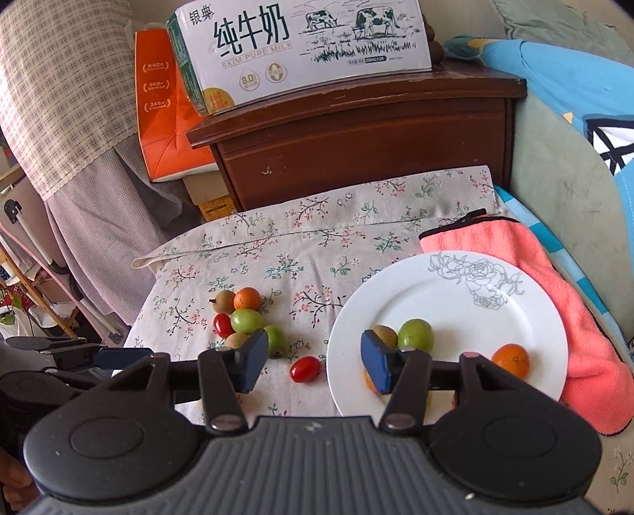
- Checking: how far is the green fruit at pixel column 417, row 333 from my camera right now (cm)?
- 21.1 centimetres
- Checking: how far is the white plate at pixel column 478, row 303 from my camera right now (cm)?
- 23.6 centimetres
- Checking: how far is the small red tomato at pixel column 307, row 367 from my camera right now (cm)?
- 23.5 centimetres
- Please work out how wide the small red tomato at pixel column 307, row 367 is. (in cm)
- 2.5 centimetres
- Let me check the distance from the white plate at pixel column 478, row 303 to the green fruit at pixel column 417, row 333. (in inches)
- 3.1 inches
